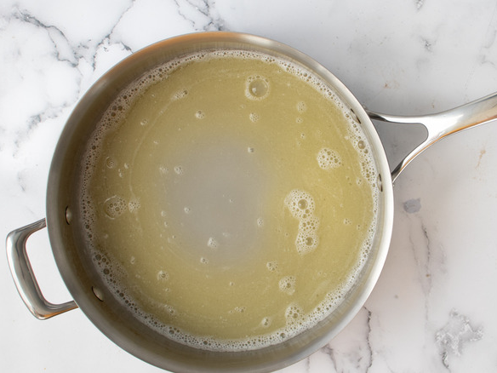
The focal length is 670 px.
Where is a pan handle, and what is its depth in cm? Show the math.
Pixel: (28, 274)
Opposite edges: (14, 230), (46, 318)
Apparent span = sqrt((46 - 14)**2 + (318 - 230)**2) = 94 px
Actual span ~ 7.5 cm
Distance = focal length * actual span / apparent span = 670 * 7.5 / 94 = 53.5 cm
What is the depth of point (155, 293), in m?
0.590
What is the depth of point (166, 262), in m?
0.586
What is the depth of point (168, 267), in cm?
58.6
